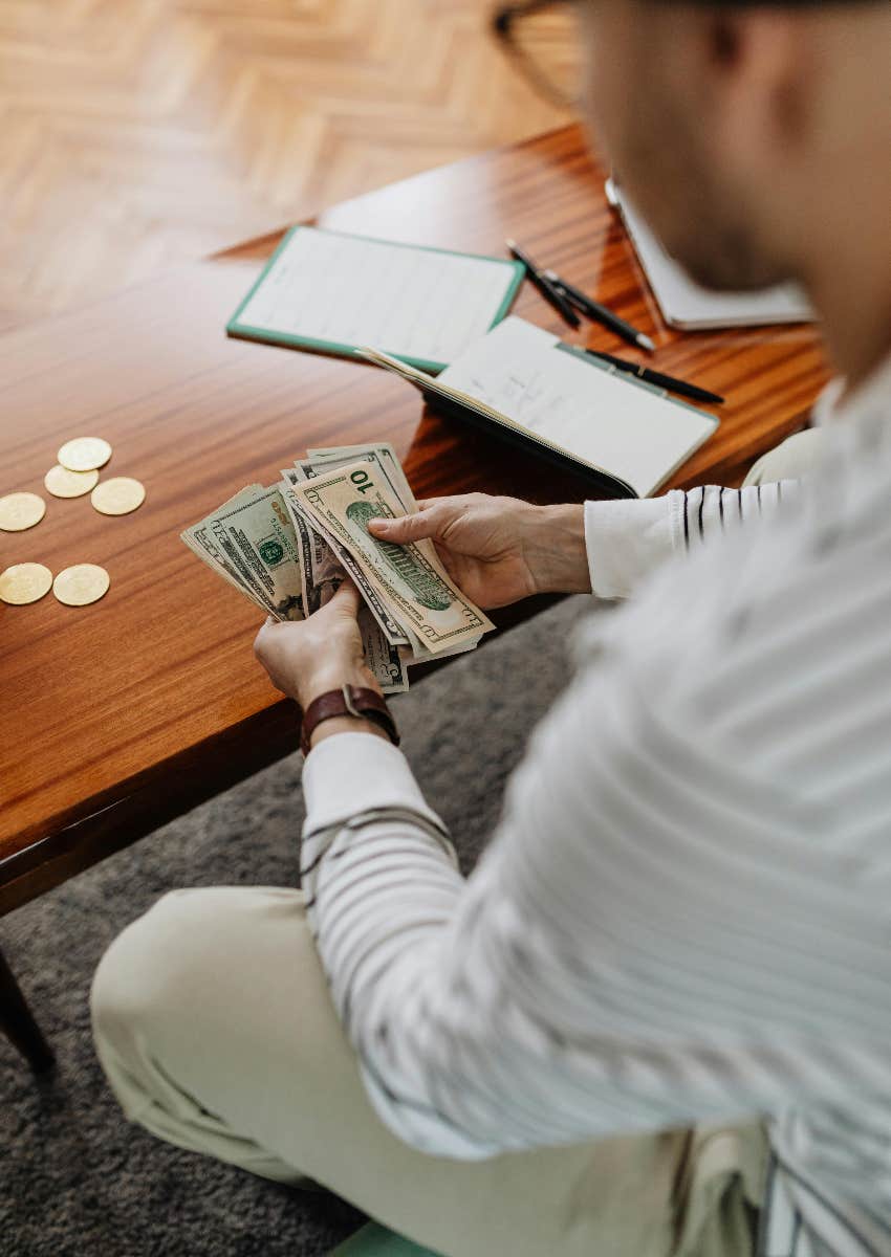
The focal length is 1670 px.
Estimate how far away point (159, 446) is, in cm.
135.0
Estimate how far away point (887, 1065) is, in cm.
85.7
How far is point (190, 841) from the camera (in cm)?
166.8
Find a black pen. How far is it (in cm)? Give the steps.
Location: (657, 377)
Endpoints: (585, 351), (721, 401)
Size in pixels = sqrt((721 - 585)**2 + (401 - 351)**2) = 145 px
Real size ~ 12.2 cm
Depth = focal length * real size / size in pixels = 1670 * 12.2 / 145 = 140.5 cm
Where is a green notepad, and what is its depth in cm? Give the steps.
Location: (375, 296)
Endpoints: (246, 294), (512, 300)
Size in pixels = sqrt((512 - 246)**2 + (300 - 294)**2) = 266 px
Real size ~ 23.5 cm
Depth = focal length * real size / size in pixels = 1670 * 23.5 / 266 = 147.5 cm
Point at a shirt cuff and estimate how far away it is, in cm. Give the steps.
Location: (357, 779)
Endpoints: (303, 777), (416, 784)
Size in pixels = sqrt((416 - 303)**2 + (784 - 777)**2) = 113 px
Real size ~ 7.2 cm
Depth = focal length * real size / size in pixels = 1670 * 7.2 / 113 = 106.4 cm
